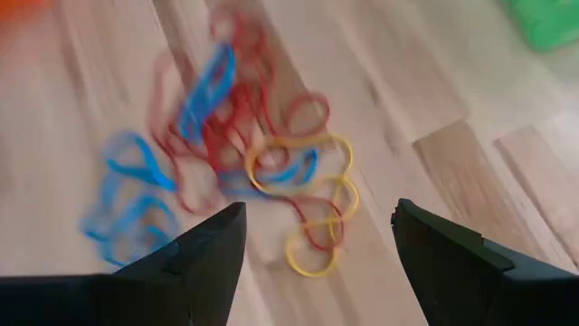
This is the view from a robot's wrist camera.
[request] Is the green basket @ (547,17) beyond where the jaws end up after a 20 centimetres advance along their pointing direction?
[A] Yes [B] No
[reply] B
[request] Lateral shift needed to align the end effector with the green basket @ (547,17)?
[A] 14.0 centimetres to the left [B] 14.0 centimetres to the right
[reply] B
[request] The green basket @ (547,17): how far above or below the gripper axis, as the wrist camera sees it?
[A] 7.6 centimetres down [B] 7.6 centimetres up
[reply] B
